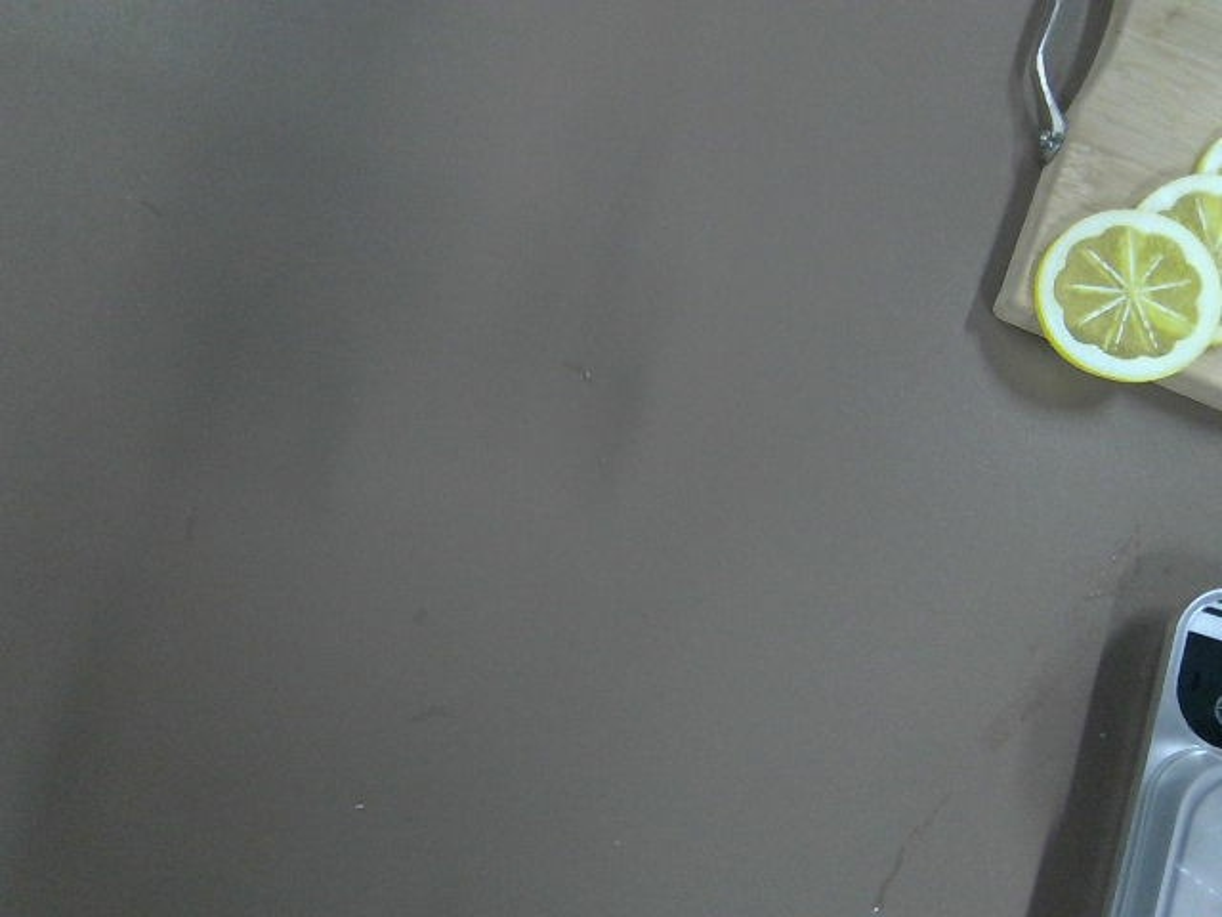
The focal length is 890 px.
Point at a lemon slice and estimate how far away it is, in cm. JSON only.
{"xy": [1127, 281], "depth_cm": 29.1}
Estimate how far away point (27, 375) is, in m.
0.305
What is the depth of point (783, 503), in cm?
30.3
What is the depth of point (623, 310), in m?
0.311
